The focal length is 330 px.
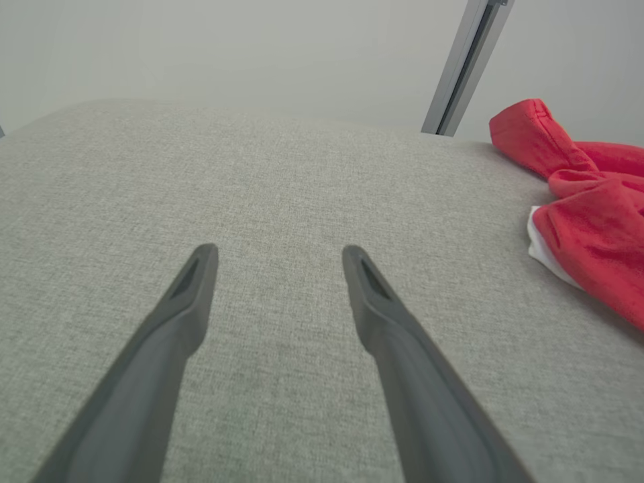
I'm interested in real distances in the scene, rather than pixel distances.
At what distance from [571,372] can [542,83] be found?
591mm

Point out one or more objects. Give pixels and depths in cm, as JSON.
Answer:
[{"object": "garment", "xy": [634, 249], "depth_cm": 16.8}]

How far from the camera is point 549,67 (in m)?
0.56

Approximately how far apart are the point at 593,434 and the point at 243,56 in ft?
2.13

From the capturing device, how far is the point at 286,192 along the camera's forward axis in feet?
0.76

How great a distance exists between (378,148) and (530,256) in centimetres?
15.2

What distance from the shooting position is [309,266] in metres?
0.18

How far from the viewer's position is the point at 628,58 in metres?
0.53

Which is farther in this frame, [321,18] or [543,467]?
[321,18]

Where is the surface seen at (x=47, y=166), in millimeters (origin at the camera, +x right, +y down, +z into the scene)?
(-212, -58, 230)

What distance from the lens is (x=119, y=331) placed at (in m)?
0.14

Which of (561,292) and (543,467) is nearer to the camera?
(543,467)

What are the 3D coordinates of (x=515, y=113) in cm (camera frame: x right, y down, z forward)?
(16.9, -11.3, 29.7)

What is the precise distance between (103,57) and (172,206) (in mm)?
605

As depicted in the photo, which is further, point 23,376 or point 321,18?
point 321,18

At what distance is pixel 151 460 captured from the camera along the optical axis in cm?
5.9

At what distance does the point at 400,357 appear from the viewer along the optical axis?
72 millimetres

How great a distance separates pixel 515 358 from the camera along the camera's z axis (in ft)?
0.53
